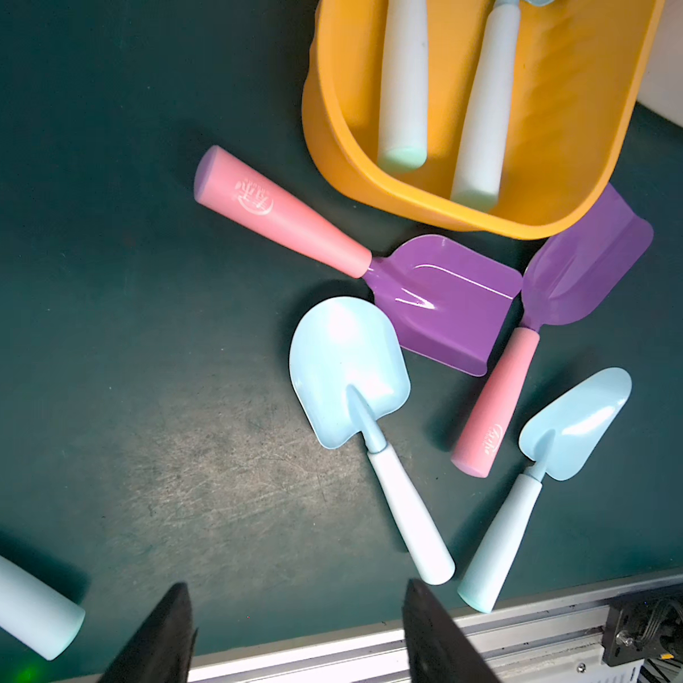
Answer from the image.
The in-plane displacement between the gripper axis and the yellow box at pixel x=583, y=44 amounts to 15.7 cm right and 13.8 cm up.
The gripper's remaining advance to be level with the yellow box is 19.9 cm.
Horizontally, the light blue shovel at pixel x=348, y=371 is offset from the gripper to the right.
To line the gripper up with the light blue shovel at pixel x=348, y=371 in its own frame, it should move 3.0 cm right and 2.6 cm down.
